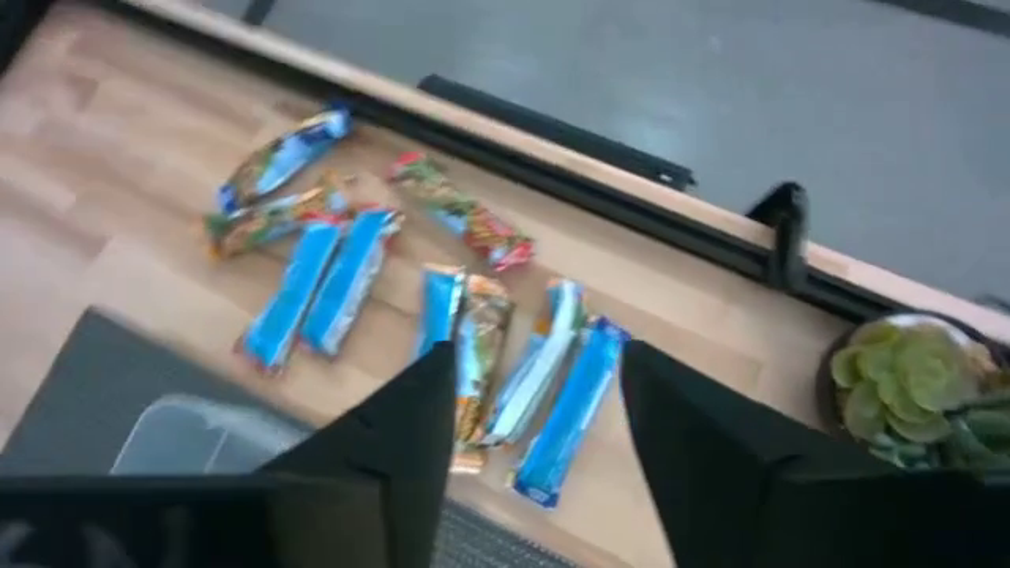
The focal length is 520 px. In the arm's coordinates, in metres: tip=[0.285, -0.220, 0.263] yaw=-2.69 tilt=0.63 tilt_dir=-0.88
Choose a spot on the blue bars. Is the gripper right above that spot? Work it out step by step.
Blue bars: at (561, 401)
Going straight down, the gripper lands at: (578, 399)
Offset right in the picture: about -0.013 m
Offset up in the picture: about -0.001 m
Picture right, in the arm's axes = (cos(yaw), sin(yaw)) = (cos(-2.69), sin(-2.69)) = (-0.900, -0.436)
Picture up, in the arm's axes = (-sin(yaw), cos(yaw)) = (0.436, -0.900)
Move = offset right * picture right + offset up * picture up = -0.013 * (-0.900, -0.436) + (-0.001) * (0.436, -0.900) = (0.011, 0.007) m
New position = tip + move = (0.285, -0.220) + (0.011, 0.007) = (0.296, -0.213) m
Distance to move = sqrt(0.011^2 + 0.007^2) = 0.013 m
Lined up (within 0.02 m)? 0.013 < 0.02, so yes
